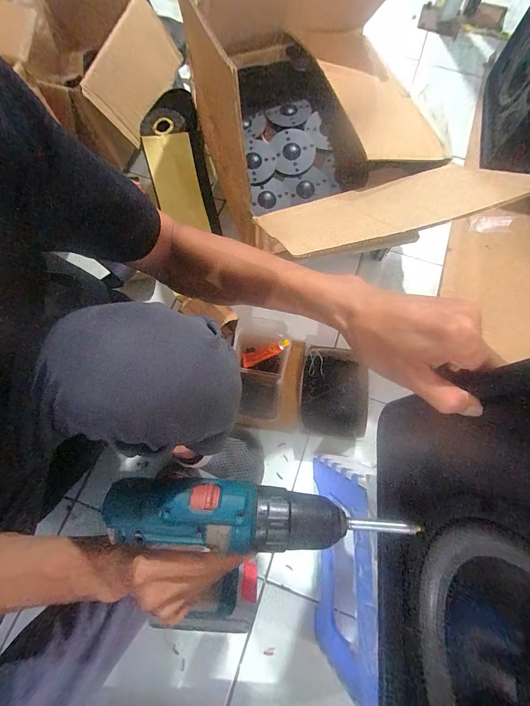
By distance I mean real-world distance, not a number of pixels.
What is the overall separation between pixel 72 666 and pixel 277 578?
328 millimetres

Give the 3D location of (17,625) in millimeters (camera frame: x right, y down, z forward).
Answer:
(-346, 382, 408)

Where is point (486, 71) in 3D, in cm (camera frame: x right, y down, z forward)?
(73.1, -92.8, 96.0)

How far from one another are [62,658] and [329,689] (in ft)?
1.389

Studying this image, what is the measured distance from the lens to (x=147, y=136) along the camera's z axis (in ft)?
2.156

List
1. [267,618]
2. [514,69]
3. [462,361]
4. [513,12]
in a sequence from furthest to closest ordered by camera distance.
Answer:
[513,12] > [514,69] > [267,618] > [462,361]

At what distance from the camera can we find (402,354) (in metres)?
0.206

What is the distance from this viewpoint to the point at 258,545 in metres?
0.221

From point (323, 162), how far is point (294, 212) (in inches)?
6.22

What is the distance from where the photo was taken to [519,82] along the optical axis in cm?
80.1

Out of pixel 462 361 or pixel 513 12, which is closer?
pixel 462 361

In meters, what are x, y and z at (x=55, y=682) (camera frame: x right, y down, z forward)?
(-0.237, 0.373, 0.330)

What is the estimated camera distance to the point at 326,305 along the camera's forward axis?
0.791ft

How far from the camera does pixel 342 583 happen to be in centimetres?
55.6

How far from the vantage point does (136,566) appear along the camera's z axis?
0.219 metres

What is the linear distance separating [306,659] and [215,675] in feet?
0.531

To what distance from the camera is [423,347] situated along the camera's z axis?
0.194 metres

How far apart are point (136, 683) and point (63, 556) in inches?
17.21

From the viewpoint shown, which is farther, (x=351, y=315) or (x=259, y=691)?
(x=259, y=691)

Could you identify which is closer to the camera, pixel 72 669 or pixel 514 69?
pixel 72 669

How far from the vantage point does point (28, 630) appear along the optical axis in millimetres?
351

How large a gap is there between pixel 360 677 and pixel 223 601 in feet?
0.755

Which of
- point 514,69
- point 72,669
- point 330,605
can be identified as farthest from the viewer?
point 514,69
